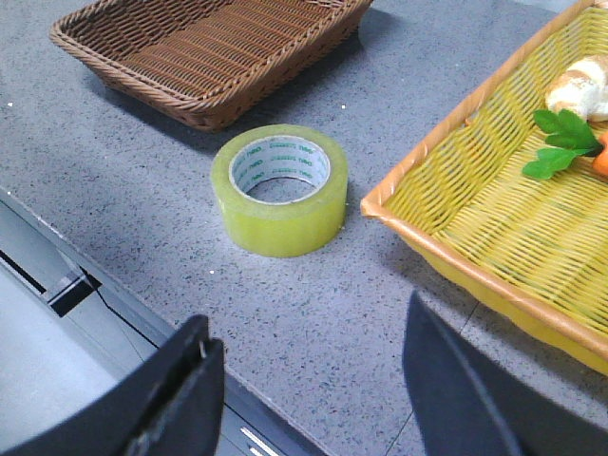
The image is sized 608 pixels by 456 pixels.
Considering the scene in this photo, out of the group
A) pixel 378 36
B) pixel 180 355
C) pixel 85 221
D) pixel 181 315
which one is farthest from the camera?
pixel 378 36

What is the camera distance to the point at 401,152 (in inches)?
17.92

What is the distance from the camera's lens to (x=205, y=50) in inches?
22.20

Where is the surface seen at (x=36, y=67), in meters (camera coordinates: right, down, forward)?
(-0.320, -0.180, 0.572)

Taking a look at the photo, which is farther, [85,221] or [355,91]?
[355,91]

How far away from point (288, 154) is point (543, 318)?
0.240 meters

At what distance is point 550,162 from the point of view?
41.8 centimetres

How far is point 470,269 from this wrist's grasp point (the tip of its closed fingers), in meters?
0.193

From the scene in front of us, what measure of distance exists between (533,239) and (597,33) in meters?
0.260

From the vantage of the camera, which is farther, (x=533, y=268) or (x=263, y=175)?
(x=263, y=175)

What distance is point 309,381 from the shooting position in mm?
310

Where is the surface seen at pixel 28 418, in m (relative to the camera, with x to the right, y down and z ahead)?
(-0.634, 0.470, 1.099)

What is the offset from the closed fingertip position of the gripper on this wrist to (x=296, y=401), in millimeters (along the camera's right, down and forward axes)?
(-6, 86, 184)

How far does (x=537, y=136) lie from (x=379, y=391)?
29.4 centimetres

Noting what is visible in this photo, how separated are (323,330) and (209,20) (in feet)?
1.508

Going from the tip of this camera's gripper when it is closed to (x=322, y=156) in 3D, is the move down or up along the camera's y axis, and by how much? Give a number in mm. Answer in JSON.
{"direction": "up", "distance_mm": 82}

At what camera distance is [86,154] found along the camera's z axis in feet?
1.526

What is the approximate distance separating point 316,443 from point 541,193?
10.94 inches

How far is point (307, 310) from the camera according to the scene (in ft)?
1.131

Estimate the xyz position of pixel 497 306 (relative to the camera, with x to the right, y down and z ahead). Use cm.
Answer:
(12.7, 5.8, 30.4)

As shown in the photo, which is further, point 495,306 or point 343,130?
point 343,130

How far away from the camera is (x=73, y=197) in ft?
1.400

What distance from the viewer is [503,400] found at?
0.239 ft

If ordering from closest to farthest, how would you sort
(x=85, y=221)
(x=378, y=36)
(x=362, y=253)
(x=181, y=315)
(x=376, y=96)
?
(x=181, y=315) < (x=362, y=253) < (x=85, y=221) < (x=376, y=96) < (x=378, y=36)

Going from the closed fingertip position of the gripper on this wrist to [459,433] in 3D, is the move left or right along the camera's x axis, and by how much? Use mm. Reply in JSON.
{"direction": "right", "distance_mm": 24}

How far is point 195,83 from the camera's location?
517 mm

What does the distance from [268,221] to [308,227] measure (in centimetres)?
3.2
